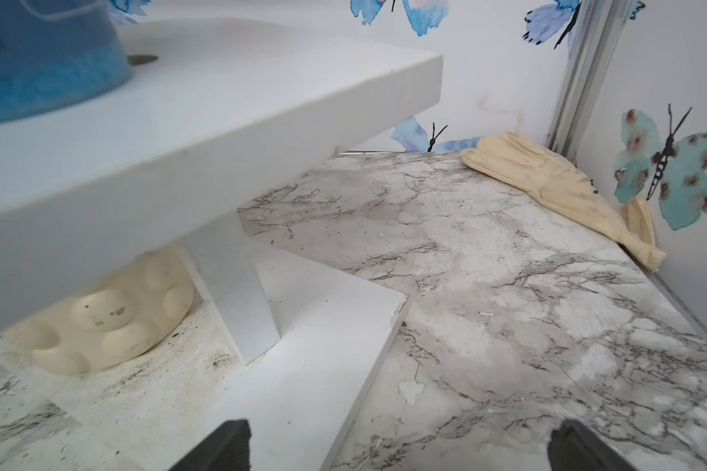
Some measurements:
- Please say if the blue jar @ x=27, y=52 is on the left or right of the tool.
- I'm going with left.
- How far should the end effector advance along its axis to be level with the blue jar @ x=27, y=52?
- Around 1.1 centimeters forward.
